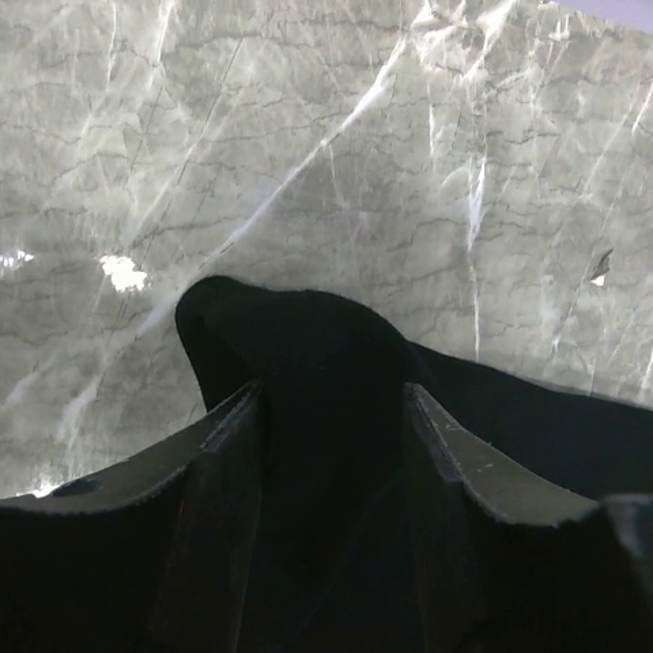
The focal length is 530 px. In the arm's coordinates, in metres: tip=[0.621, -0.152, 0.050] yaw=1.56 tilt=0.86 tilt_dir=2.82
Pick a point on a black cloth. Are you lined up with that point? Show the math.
Black cloth: pixel (329, 588)
Going straight down, the gripper lands at: (312, 378)
Offset right in the image ≈ 0.008 m
Offset up in the image ≈ -0.076 m
Image right, in the arm's axes = (cos(yaw), sin(yaw)) = (cos(1.56), sin(1.56)) = (0.011, 1.000)
Image up, in the arm's axes = (-sin(yaw), cos(yaw)) = (-1.000, 0.011)
Move = offset right × image right + offset up × image up = 0.008 × (0.011, 1.000) + (-0.076) × (-1.000, 0.011) = (0.076, 0.007) m
New position = tip + move = (0.621, -0.152) + (0.076, 0.007) = (0.697, -0.145) m
Distance to move = √(0.076² + 0.007²) = 0.076 m
Lined up (within 0.02 m)? 0.076 ≥ 0.02, so no
